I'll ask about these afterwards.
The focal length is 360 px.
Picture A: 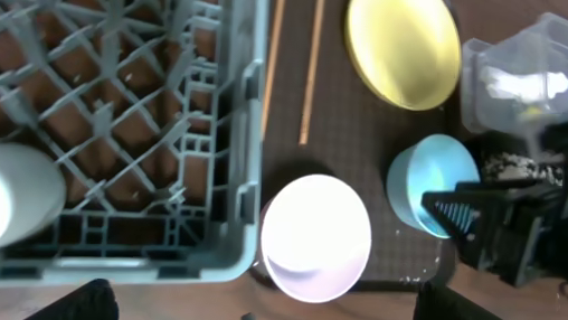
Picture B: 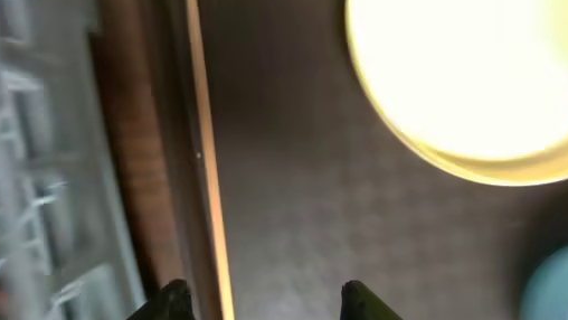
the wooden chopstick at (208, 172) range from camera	20 cm.
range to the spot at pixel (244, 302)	20 cm.
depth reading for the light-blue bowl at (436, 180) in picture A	43 cm.
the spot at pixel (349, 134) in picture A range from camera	43 cm.
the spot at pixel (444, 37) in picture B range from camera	22 cm.
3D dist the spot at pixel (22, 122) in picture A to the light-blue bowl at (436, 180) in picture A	42 cm.
